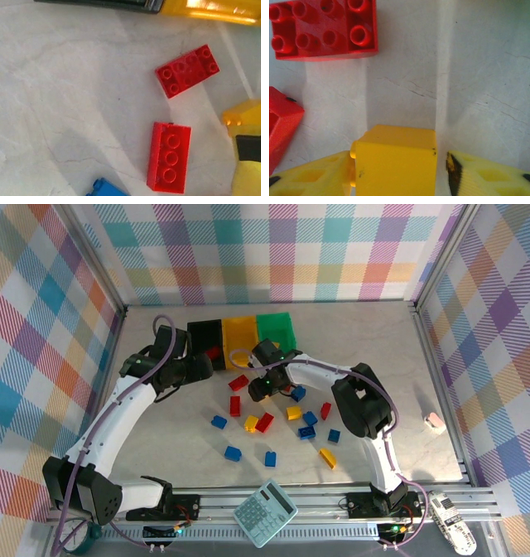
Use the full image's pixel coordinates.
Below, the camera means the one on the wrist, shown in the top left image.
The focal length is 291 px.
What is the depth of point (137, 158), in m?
0.29
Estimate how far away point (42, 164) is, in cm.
27.7
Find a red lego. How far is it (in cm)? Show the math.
Position in the image: (169, 157)
Edges: (165, 191), (172, 123)
Span in the image = √((172 − 165)² + (191 − 123)²) = 68 px
True span ≈ 6.5 cm
Depth = focal length × true span ÷ span in the image = 291 × 6.5 ÷ 68 = 27.8 cm
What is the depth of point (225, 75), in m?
0.32
